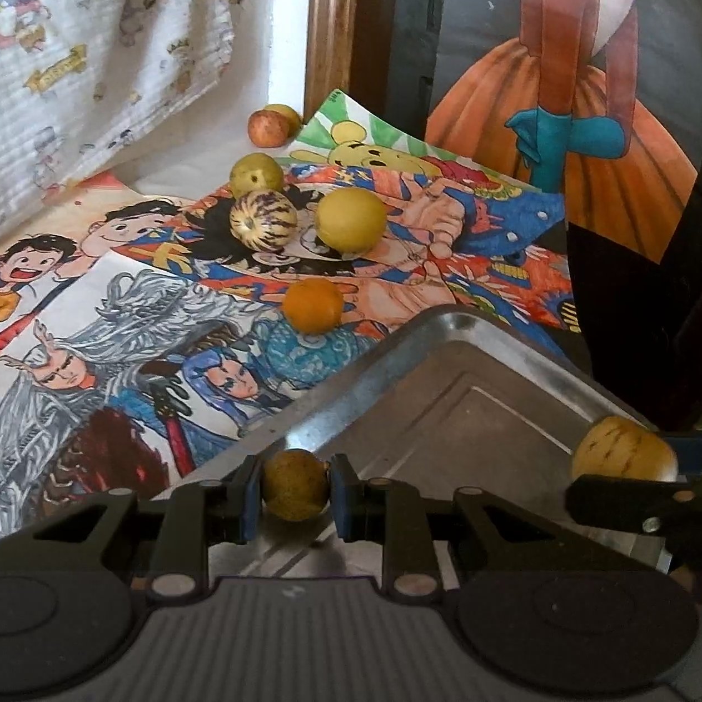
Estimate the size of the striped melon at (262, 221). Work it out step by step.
Physical size: about 4.9 cm
Endpoints: (242, 242), (286, 198)
Size in pixels = sqrt((286 - 242)^2 + (242 - 198)^2) = 62 px
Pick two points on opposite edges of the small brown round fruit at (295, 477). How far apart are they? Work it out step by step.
Physical size: about 2.6 cm
Endpoints: (295, 449), (295, 521)
Size in pixels = 521 - 449 = 72 px
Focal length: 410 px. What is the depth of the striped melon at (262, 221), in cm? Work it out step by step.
Distance = focal length * physical size / size in pixels = 410 * 4.9 / 62 = 32.4 cm
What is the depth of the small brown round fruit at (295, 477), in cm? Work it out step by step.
Distance = focal length * physical size / size in pixels = 410 * 2.6 / 72 = 14.8 cm
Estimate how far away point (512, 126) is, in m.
0.631
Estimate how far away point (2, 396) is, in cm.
19.6
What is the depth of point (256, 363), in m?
0.235
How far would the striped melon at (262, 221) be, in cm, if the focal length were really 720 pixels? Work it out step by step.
Distance = focal length * physical size / size in pixels = 720 * 4.9 / 62 = 56.9 cm
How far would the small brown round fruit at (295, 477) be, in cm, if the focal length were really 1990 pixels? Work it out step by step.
Distance = focal length * physical size / size in pixels = 1990 * 2.6 / 72 = 71.9 cm
